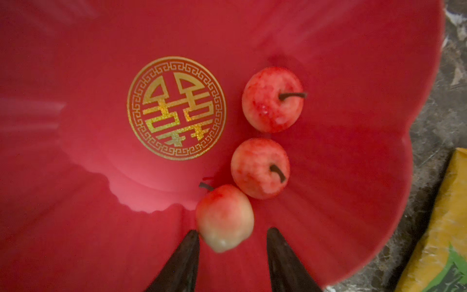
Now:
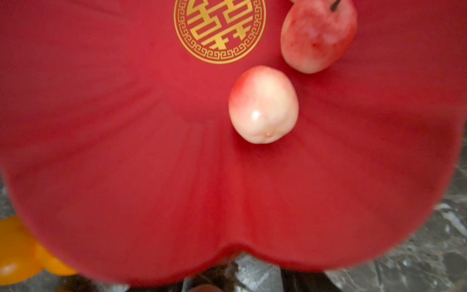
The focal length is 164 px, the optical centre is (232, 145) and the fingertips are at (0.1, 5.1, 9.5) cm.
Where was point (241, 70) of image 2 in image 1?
[196, 168]
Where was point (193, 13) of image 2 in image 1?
[150, 103]
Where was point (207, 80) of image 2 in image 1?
[159, 174]
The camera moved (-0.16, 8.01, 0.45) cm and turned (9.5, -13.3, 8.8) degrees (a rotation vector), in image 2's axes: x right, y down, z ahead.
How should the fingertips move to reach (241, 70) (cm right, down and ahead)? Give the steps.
Match in image 1: (196, 168)
Lens distortion: small
Corrected for the turn = (196, 168) rotated by (-9.5, 13.3, -8.8) degrees = (240, 198)
Parallax in y = 198 - 70 = 128 px
Pixels from centre = 198 - 145 = 53 px
Depth = (focal length * move down - pixels from centre * move ahead) / parallax = (164 * 8.01 - 53 * 0.45) / 128 = (1313.64 - 23.85) / 128 = 1289.79 / 128 = 10.1 cm
Right of the camera ~ 0.5 cm
Down from the camera ~ -4.3 cm
Offset = (right, down, depth) - fingertips = (0.5, -4.3, 10.1) - (0.1, 5.1, 9.5) = (0.4, -9.4, 0.6) cm
Would closing now pinch that exact spot? no
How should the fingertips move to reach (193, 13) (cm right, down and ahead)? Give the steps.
Match in image 1: (150, 103)
Lens distortion: small
Corrected for the turn = (150, 103) rotated by (-9.5, 13.3, -8.8) degrees = (192, 142)
Parallax in y = 142 - 13 = 129 px
Pixels from centre = 142 - 145 = -3 px
Depth = (focal length * move down - pixels from centre * move ahead) / parallax = (164 * 8.01 - (-3) * 0.45) / 129 = (1313.64 - (-1.35)) / 129 = 1314.99 / 129 = 10.2 cm
Right of the camera ~ -2.5 cm
Down from the camera ~ -7.7 cm
Offset = (right, down, depth) - fingertips = (-2.5, -7.7, 10.2) - (0.1, 5.1, 9.5) = (-2.6, -12.8, 0.7) cm
Would closing now pinch that exact spot? no
